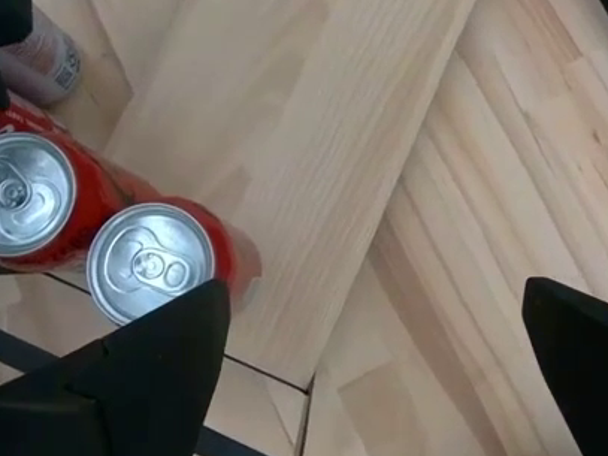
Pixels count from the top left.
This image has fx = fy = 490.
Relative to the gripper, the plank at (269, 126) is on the left.
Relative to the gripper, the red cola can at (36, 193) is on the left.
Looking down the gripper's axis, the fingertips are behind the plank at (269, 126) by 0.248 meters.
